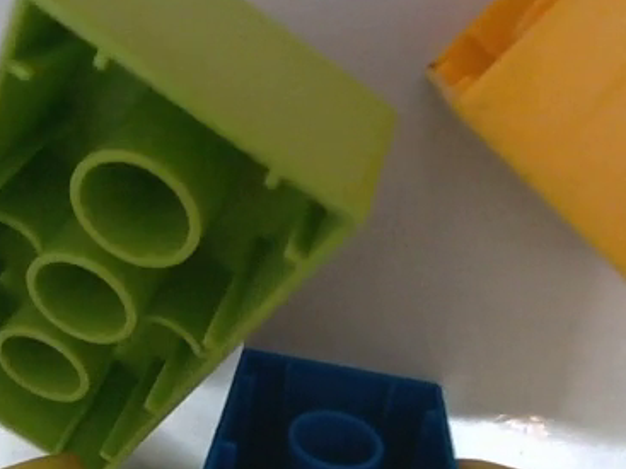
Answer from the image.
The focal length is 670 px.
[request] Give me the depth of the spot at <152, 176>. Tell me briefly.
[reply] About 7.8 centimetres from the camera.
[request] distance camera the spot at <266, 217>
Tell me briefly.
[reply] The camera is 8.0 centimetres from the spot at <266, 217>.
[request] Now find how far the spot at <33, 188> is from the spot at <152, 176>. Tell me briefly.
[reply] About 1.6 centimetres, straight-line.
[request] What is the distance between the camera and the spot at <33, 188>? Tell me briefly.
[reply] 8.0 centimetres from the camera.
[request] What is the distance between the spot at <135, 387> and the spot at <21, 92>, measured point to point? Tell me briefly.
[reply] roughly 4.1 centimetres
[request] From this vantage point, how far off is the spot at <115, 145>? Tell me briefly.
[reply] I'd say 7.0 centimetres.
